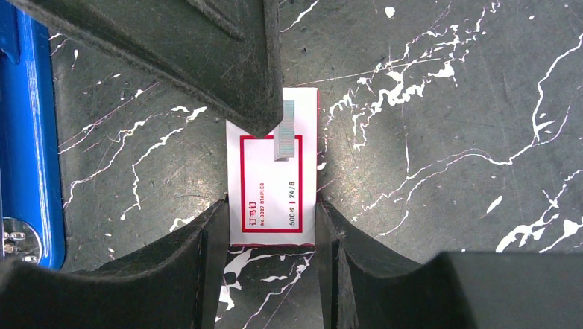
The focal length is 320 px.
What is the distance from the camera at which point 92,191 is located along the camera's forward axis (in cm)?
15.1

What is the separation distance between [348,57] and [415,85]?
0.03m

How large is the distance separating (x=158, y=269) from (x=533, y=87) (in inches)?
6.73

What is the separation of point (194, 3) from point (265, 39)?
2.1 cm

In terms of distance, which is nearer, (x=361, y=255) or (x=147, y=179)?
(x=361, y=255)

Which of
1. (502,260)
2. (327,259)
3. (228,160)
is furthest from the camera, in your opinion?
(228,160)

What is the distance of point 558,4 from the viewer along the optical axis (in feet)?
0.47

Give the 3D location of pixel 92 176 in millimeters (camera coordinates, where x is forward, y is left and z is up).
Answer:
(150, 94, -5)

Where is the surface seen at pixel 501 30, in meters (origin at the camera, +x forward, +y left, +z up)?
(0.145, -0.094, 0.060)

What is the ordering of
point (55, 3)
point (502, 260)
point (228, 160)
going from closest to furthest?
point (502, 260) → point (55, 3) → point (228, 160)

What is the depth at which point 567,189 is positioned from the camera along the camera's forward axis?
15.3cm

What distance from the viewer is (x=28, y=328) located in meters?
0.04

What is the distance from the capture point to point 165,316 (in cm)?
6.6

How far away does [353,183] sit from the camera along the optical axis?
15.2 centimetres

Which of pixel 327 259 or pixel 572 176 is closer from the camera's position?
pixel 327 259

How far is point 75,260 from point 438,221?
6.96 inches

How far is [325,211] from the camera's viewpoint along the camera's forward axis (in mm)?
123

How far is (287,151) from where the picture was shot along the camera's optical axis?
0.14 metres

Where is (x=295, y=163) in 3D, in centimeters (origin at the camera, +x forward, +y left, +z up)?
(13.9, -0.2, 0.0)

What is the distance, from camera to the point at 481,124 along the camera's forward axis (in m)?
0.15

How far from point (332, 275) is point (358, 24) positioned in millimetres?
111

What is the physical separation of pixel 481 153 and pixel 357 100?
64 mm

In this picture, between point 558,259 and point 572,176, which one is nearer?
point 558,259
